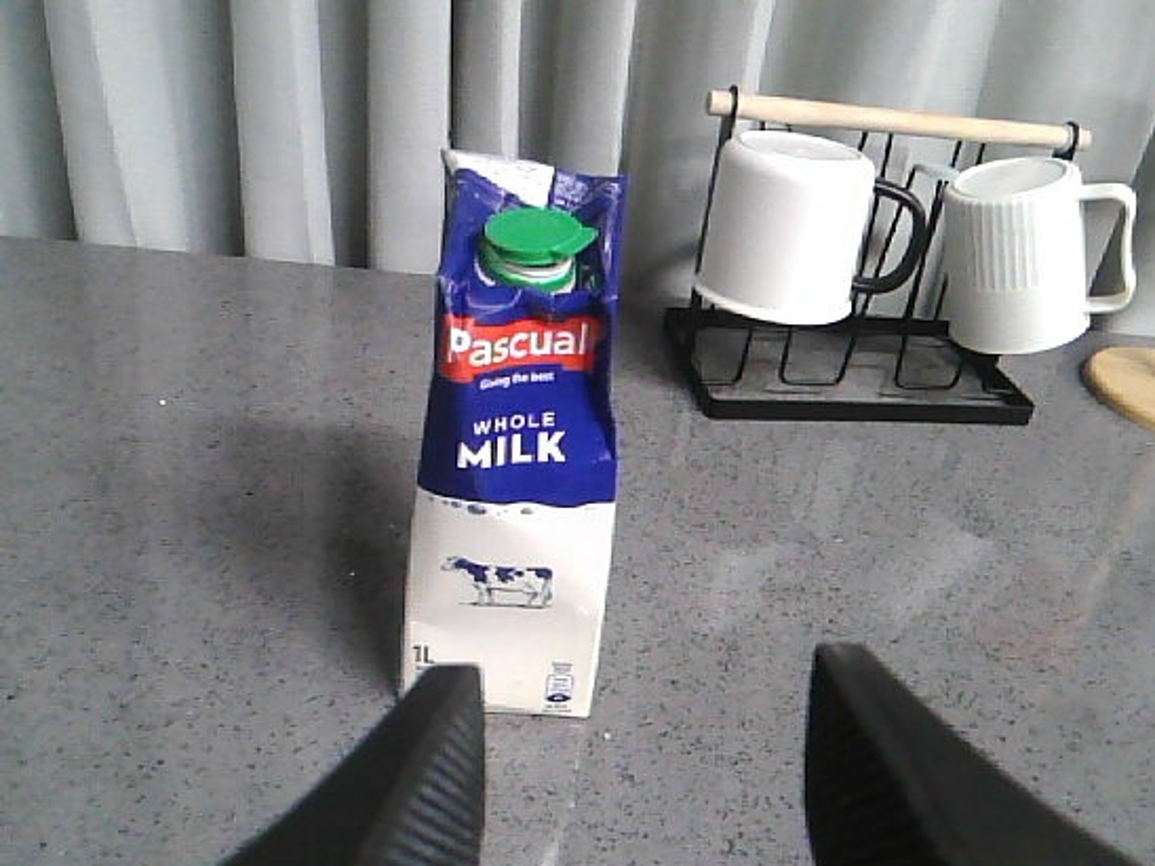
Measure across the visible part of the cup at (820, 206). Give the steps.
Real span ≈ 10.1 cm
Opposite edges: (797, 322), (833, 143)
Span in the image = √((833 - 797)² + (322 - 143)²) = 183 px
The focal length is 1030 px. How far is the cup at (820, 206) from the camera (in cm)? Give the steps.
Depth = focal length × real span / span in the image = 1030 × 10.1 / 183 = 56.8 cm
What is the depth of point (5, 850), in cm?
32.9
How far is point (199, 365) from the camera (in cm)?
58.9
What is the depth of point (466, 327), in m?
0.312
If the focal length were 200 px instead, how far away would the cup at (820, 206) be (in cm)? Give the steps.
Depth = focal length × real span / span in the image = 200 × 10.1 / 183 = 11.0 cm
